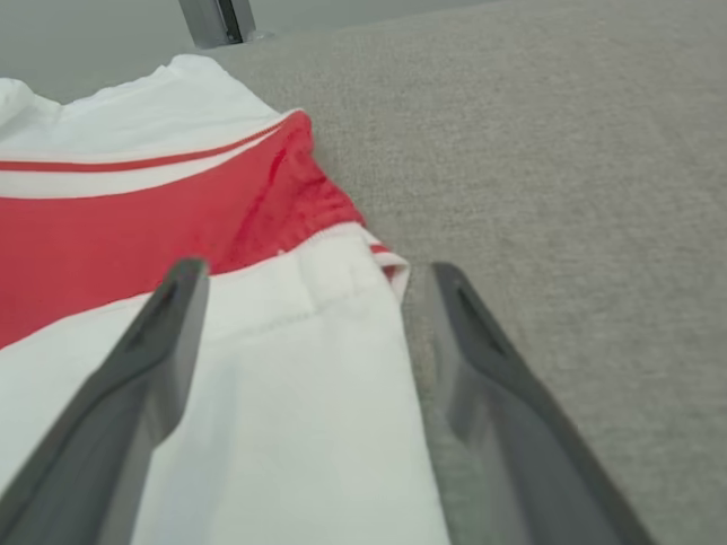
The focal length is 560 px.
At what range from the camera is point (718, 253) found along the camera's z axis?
5.80 inches

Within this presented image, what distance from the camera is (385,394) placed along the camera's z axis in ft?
0.42

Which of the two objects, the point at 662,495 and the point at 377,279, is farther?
the point at 377,279

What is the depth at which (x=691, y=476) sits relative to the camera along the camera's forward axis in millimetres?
112

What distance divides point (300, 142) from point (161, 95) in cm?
10.3

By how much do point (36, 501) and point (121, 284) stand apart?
109 mm

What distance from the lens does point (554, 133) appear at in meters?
0.19

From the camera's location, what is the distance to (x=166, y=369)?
0.08 metres

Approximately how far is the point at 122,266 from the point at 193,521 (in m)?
0.09

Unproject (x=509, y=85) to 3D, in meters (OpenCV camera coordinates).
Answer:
(0.057, -0.073, 0.217)

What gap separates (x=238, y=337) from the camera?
140 mm

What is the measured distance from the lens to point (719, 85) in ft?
0.66

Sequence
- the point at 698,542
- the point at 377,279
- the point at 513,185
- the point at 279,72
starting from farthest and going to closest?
the point at 279,72 > the point at 513,185 > the point at 377,279 > the point at 698,542

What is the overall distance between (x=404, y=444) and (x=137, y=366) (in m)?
0.06

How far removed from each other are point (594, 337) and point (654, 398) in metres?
0.02

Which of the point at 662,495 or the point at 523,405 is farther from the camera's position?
the point at 662,495

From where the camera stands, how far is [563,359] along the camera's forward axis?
0.13 meters

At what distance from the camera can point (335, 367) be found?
13.5cm

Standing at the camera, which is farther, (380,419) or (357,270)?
(357,270)

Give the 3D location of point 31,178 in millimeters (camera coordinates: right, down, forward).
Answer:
(-129, -36, 204)

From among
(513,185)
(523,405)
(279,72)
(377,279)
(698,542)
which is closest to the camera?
(523,405)

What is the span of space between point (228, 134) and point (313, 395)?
0.12 m

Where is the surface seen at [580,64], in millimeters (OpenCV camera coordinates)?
(86, -83, 222)
